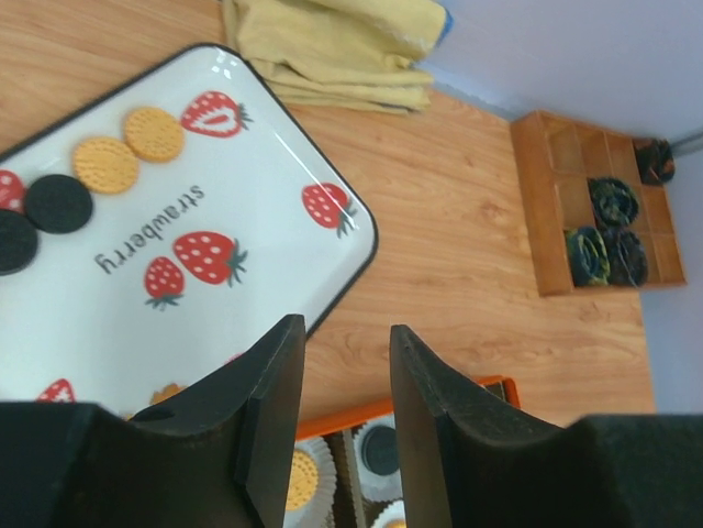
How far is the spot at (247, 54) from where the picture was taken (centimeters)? ~44.9 cm.
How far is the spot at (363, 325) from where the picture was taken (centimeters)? ~49.0 cm.
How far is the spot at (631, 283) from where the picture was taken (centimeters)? ~68.0 cm.
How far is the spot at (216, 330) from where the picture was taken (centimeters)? ~40.4 cm.
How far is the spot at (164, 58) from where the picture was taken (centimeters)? ~42.9 cm.
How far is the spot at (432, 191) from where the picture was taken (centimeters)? ~58.4 cm.
